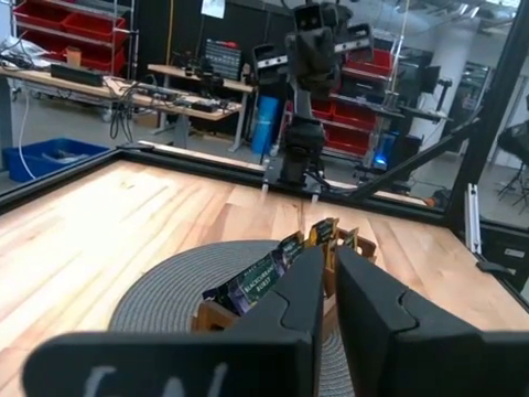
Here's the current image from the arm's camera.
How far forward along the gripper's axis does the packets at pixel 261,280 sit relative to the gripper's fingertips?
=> 153 millimeters.
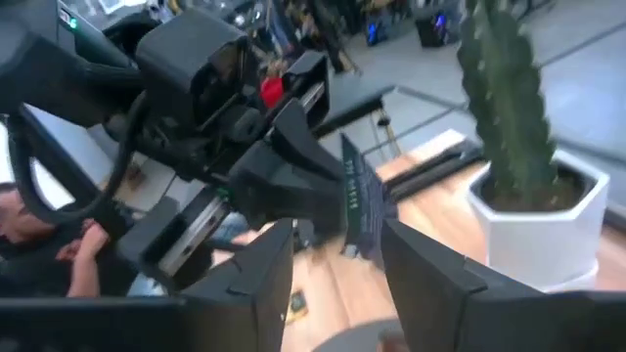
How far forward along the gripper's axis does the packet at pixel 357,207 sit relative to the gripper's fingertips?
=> 33 millimeters.
